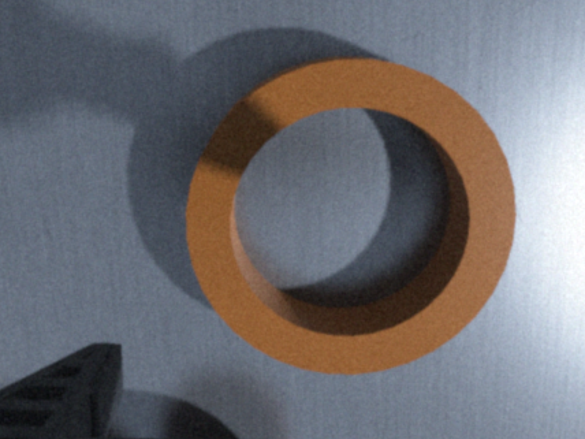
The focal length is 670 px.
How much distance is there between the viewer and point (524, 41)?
227 mm

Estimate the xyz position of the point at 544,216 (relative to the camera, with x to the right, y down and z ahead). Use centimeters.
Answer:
(8.8, -0.1, 24.4)

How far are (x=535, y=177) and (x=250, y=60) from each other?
10.6cm

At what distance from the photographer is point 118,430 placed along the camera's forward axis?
262 mm

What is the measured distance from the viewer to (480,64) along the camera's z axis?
229 millimetres

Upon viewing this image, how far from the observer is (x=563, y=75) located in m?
0.231

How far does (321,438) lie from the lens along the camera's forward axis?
0.266 m

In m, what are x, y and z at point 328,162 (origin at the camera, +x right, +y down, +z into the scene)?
(0.012, -0.020, 0.236)

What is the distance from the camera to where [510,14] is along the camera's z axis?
0.225m

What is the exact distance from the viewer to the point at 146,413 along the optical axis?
261 millimetres

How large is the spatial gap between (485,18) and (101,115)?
0.432 feet

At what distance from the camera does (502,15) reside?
0.738ft

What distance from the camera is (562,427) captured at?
26.7 cm

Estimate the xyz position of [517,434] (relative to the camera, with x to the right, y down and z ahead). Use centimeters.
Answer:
(8.6, 8.3, 26.7)
